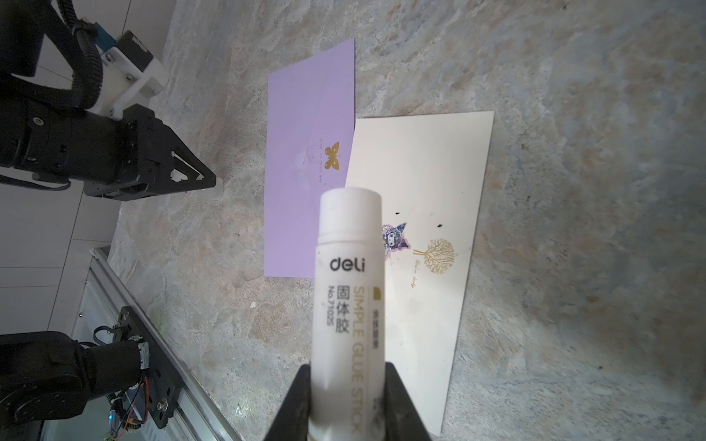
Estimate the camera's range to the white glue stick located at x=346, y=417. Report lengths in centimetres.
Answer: about 7.0cm
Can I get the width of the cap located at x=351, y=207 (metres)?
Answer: about 0.021m
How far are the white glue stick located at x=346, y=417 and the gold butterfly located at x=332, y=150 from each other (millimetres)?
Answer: about 217mm
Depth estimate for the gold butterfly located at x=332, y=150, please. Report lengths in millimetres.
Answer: about 245mm
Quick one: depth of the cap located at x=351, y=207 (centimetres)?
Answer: about 8.1cm
